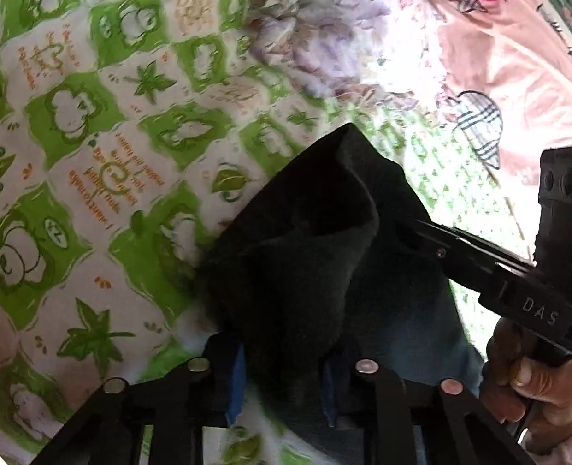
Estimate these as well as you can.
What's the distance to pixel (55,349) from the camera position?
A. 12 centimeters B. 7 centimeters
B. 7 centimeters
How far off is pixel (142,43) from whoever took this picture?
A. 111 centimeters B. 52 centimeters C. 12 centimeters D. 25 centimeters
C. 12 centimeters
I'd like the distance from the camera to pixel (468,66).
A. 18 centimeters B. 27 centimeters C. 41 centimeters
C. 41 centimeters
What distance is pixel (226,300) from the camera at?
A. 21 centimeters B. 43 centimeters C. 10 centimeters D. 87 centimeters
C. 10 centimeters
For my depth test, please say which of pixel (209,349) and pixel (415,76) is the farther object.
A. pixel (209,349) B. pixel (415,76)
B. pixel (415,76)
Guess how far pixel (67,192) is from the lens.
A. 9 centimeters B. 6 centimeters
A. 9 centimeters
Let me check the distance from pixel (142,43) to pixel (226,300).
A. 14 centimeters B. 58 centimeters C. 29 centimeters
A. 14 centimeters
